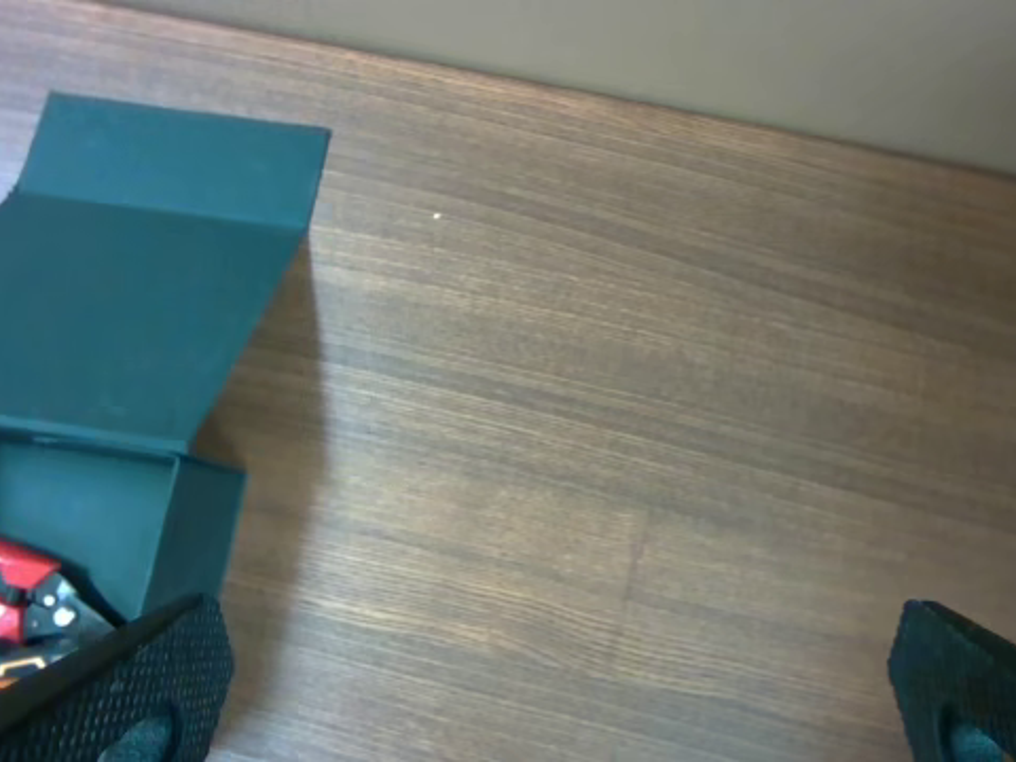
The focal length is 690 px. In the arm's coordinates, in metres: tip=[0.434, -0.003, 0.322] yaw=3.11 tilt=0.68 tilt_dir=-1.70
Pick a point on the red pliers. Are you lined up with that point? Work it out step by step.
Red pliers: pixel (41, 610)
Going straight down, the gripper lands at: (521, 569)
Error right in the image ≈ -0.272 m
Error up in the image ≈ -0.025 m
Image right, in the arm's axes = (cos(yaw), sin(yaw)) = (cos(3.11), sin(3.11)) = (-1.000, 0.032)
Image up, in the arm's axes = (-sin(yaw), cos(yaw)) = (-0.032, -1.000)
Move = error right · image right + error up · image up = -0.272 · (-1.000, 0.032) + (-0.025) · (-0.032, -1.000) = (0.273, 0.016) m
Target = tip + move = (0.434, -0.003) + (0.273, 0.016) = (0.707, 0.013) m
Length of the move = √(0.273² + 0.016²) = 0.273 m
Lined up (within 0.02 m)? 0.273 ≥ 0.02, so no
